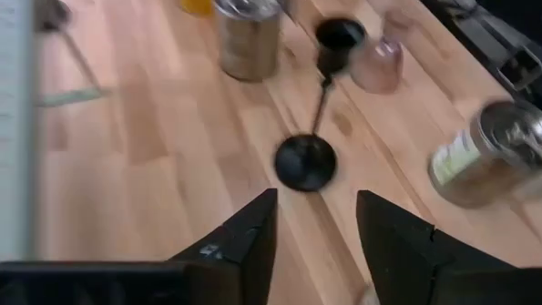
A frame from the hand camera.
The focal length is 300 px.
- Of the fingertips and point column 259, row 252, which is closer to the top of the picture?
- the fingertips
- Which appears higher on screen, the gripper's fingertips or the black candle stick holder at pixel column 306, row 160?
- the black candle stick holder at pixel column 306, row 160
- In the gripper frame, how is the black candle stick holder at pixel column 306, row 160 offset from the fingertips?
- 0.003 m right; 0.055 m down; 0.197 m forward
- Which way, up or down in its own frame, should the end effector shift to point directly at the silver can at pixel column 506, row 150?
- down
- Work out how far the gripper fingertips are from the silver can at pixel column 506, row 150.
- roughly 0.219 m
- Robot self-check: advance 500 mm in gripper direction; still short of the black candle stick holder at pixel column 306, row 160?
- no
